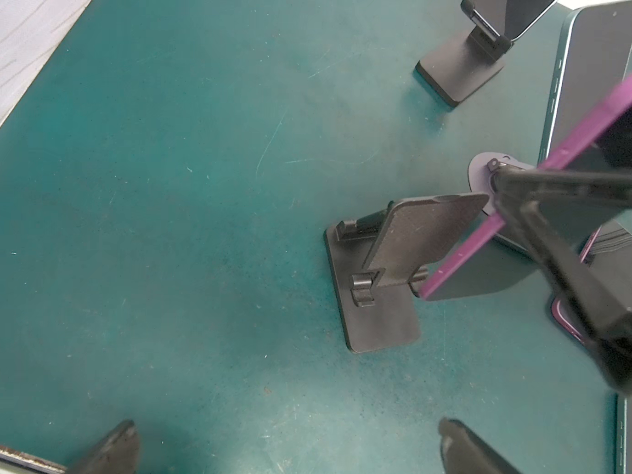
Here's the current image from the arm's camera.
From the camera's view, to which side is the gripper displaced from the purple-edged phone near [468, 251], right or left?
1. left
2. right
1
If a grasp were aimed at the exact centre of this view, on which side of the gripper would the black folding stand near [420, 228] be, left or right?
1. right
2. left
1
